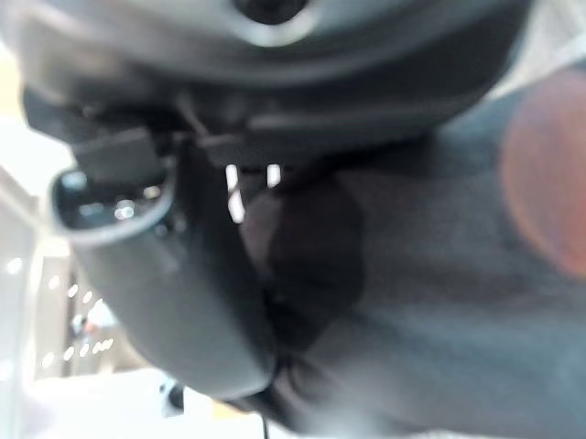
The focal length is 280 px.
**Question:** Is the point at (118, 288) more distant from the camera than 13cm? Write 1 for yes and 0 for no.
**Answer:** 0

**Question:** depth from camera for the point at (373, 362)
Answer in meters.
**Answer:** 0.086m

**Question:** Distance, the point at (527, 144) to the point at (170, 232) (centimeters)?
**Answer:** 9.6cm

